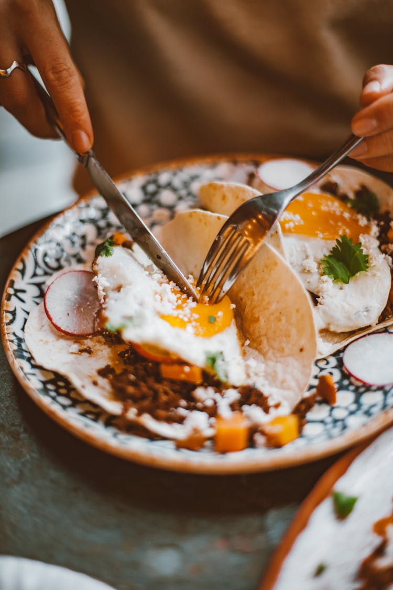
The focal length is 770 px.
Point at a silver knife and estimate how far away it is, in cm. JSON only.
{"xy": [119, 203], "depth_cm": 46.8}
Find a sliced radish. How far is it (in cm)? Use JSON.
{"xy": [73, 303], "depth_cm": 46.8}
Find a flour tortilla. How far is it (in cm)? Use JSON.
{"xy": [255, 311], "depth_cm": 46.4}
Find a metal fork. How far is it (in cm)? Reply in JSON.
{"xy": [253, 230], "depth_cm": 45.1}
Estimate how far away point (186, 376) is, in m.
0.424
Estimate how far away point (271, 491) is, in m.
0.391
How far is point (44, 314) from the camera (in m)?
0.466
